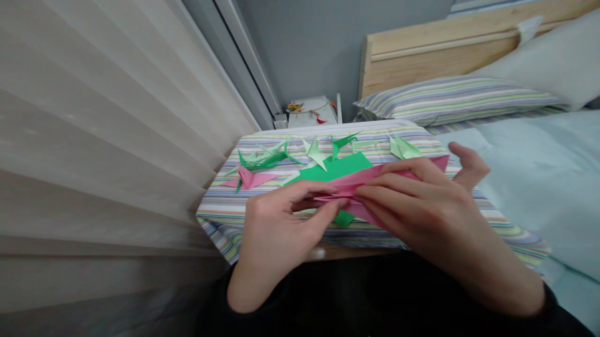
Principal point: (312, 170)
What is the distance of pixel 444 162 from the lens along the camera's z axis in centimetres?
14.5

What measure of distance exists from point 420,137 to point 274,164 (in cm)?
34.7

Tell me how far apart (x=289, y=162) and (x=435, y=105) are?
2.180ft

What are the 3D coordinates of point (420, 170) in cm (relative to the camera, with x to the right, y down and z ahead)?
(9.4, 0.0, 12.9)

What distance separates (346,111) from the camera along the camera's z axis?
1.118m

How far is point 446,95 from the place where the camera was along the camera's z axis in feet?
1.917

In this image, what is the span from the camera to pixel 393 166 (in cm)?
14.7

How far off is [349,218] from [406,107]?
639 mm

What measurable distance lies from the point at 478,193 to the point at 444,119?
60.2 centimetres

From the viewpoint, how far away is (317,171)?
0.308 metres

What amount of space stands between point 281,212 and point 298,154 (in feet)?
0.833

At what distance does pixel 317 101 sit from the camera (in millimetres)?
890

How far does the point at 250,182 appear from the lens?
307 millimetres

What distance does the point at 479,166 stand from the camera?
126mm

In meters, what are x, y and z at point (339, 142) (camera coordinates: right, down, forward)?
(0.064, -0.084, 0.342)

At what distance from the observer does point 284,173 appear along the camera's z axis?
0.315 metres

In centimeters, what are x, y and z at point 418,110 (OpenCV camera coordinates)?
(41.4, -30.5, 57.3)
